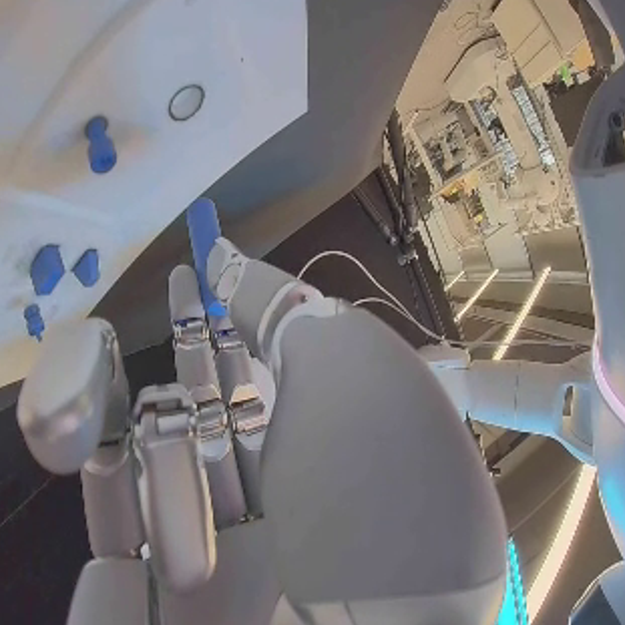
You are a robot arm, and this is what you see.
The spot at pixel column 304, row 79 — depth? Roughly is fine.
Close to 19 cm.
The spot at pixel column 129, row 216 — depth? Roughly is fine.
Close to 17 cm.
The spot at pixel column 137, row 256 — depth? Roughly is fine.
Close to 24 cm.
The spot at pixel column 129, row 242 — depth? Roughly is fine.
Close to 20 cm.
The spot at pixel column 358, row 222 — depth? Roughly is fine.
Close to 68 cm.
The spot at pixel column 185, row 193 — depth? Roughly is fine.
Close to 21 cm.
